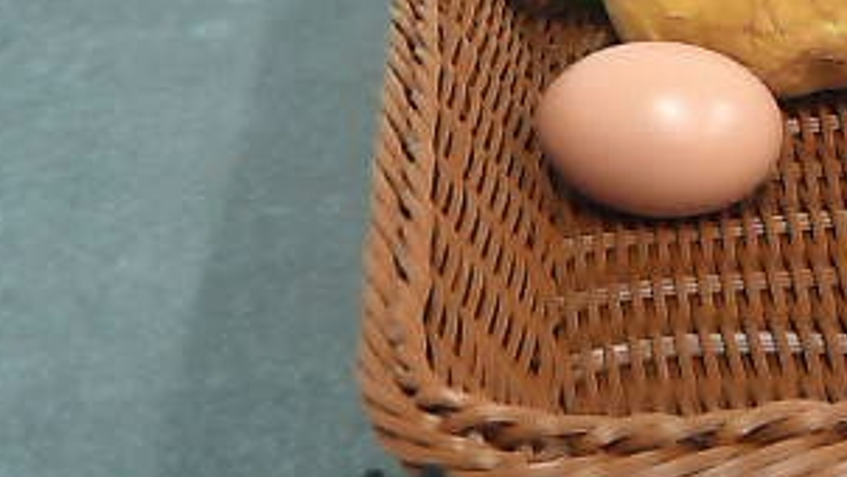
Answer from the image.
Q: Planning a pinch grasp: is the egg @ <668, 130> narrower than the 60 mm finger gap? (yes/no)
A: Yes.
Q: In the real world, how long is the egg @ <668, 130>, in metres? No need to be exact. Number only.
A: 0.06
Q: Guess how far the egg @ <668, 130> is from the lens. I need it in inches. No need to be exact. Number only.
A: 12
